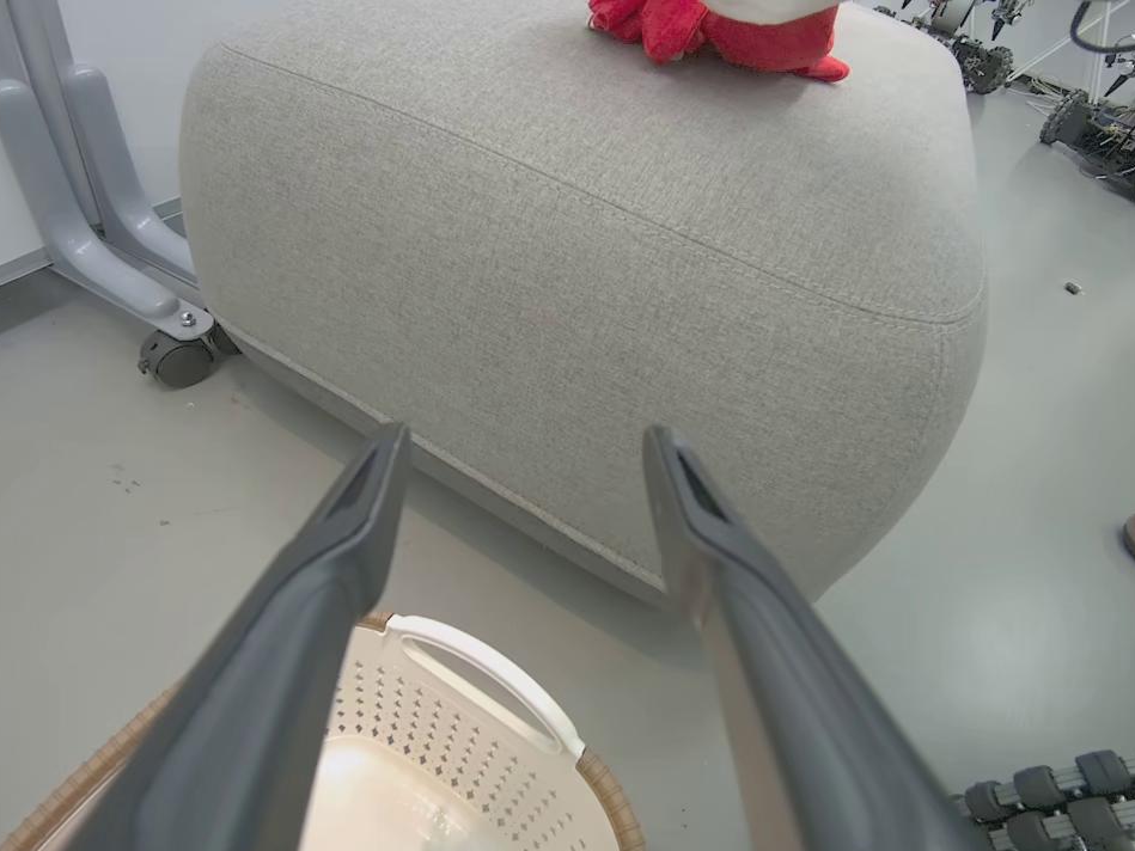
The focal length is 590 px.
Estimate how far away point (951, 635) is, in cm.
52.7
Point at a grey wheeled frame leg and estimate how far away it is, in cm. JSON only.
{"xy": [48, 182], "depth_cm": 54.2}
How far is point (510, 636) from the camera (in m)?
0.47
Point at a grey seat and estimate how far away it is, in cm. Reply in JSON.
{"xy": [581, 238], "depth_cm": 30.3}
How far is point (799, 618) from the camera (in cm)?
7.1
